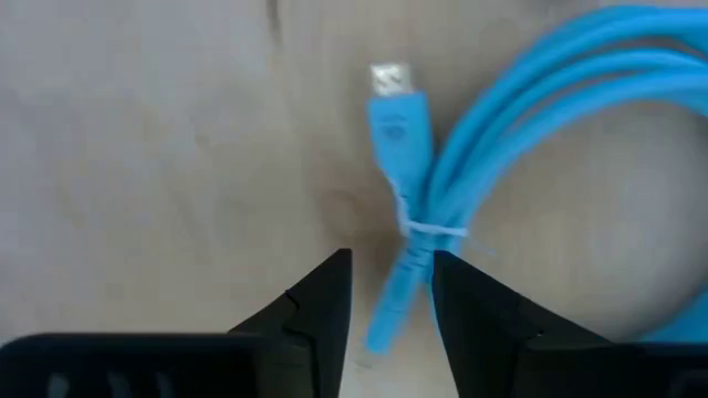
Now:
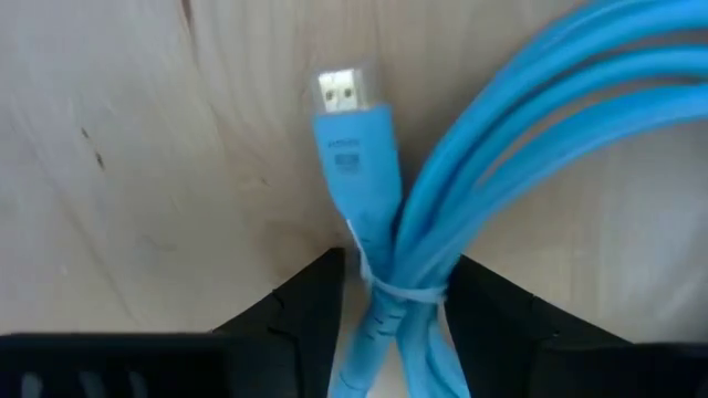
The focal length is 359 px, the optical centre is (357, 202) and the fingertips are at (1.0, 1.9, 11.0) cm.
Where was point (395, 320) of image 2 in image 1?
[426, 253]
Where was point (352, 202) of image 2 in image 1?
[394, 165]
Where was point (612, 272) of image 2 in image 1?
[597, 239]
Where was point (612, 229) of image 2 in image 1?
[596, 201]
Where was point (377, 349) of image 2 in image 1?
[412, 278]
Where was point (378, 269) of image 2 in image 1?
[413, 217]
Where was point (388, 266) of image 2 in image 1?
[421, 216]
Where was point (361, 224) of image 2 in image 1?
[400, 183]
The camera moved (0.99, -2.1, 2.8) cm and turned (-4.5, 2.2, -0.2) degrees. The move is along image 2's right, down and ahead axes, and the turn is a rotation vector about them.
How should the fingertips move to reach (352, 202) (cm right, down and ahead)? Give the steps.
Match in image 1: (394, 165)
Lens distortion: small
With the camera's turn undone = (394, 165) rotated by (4.5, -2.2, 0.2) degrees = (381, 136)
Shift in y = 136 - 202 = -66 px
Pixels from centre = 136 - 202 = -66 px
Depth = (focal length × move down - pixels from centre × move ahead) / shift = (359 × (-2.1) - (-66) × 2.8) / (-66) = (-753.9 - (-184.8)) / (-66) = -569.1 / (-66) = 8.6 cm
Right of the camera = (x - centre x) × depth / focal length = (352 - 357) × 8.6 / 359 = -0.1 cm
Down from the camera = (y - centre y) × depth / focal length = (202 - 202) × 8.6 / 359 = 0.0 cm
Offset = (right, down, depth) - fingertips = (-0.1, 0.0, 8.6) - (1.0, 1.9, 11.0) = (-1.1, -1.9, -2.4) cm
Between the fingers? no
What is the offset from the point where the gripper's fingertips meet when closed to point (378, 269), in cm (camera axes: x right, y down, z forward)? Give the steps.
Match in image 1: (413, 217)
Lens distortion: small
With the camera's turn undone = (413, 217) rotated by (4.5, -2.2, 0.2) degrees = (399, 189)
Shift in y = 189 - 269 = -80 px
Pixels from centre = 189 - 202 = -13 px
Depth = (focal length × move down - pixels from centre × move ahead) / shift = (359 × (-2.1) - (-13) × 2.8) / (-80) = (-753.9 - (-36.4)) / (-80) = -717.5 / (-80) = 9.0 cm
Right of the camera = (x - centre x) × depth / focal length = (378 - 357) × 9.0 / 359 = 0.5 cm
Down from the camera = (y - centre y) × depth / focal length = (269 - 202) × 9.0 / 359 = 1.7 cm
Offset = (right, down, depth) - fingertips = (0.5, 1.7, 9.0) - (1.0, 1.9, 11.0) = (-0.5, -0.2, -2.0) cm
Between the fingers? yes
